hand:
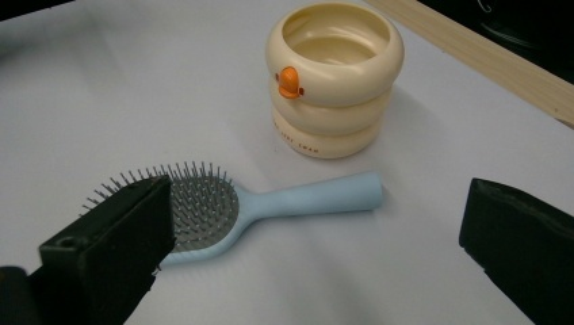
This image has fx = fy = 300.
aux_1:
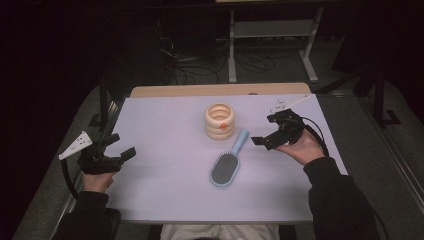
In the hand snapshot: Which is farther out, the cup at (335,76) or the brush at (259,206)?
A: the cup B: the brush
B
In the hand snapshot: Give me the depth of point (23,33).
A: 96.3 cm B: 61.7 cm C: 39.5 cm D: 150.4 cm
C
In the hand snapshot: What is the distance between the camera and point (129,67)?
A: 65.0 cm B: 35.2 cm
B
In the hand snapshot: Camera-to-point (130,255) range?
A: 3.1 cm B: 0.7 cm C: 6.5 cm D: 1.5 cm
C
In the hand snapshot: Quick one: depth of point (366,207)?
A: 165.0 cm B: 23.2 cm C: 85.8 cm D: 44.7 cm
B
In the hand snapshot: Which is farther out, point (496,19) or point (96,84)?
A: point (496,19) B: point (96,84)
A
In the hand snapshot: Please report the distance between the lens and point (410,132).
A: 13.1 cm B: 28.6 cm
B
